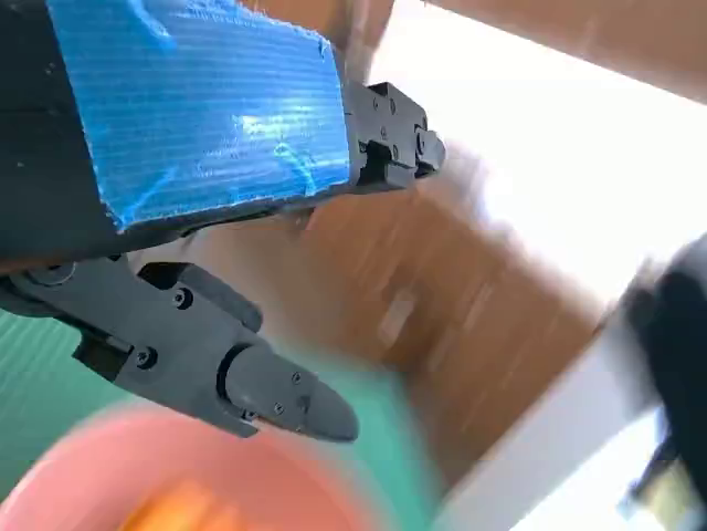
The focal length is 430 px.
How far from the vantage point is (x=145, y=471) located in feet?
0.835

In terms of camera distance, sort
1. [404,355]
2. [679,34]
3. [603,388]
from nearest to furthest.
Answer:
[603,388]
[679,34]
[404,355]

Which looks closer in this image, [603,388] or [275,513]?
[275,513]

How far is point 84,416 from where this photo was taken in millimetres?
338

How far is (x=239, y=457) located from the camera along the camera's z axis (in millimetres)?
280

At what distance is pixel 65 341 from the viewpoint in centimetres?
38.9

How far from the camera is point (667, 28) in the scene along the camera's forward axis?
1.436 metres

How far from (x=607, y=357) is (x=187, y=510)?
2.982ft

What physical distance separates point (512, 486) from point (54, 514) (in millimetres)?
1001

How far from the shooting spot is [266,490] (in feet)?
0.956

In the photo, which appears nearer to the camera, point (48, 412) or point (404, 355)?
point (48, 412)

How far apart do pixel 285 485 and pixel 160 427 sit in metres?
0.097

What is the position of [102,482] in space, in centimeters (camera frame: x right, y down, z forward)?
(-13.7, 11.7, 23.5)

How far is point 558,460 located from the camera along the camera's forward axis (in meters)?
0.923

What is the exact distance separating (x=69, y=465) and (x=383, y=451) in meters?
0.380

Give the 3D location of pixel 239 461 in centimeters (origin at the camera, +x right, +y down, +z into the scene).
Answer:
(-7.4, 12.6, 28.1)

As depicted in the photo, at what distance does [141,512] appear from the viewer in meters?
0.256

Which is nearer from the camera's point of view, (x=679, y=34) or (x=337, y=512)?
(x=337, y=512)

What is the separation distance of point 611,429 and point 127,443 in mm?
937

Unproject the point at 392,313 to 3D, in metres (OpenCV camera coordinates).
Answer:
(0.184, 0.205, 1.974)

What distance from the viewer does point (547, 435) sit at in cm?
95.0

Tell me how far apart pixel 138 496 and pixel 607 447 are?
0.921 m

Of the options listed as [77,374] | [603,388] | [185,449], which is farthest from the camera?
[603,388]
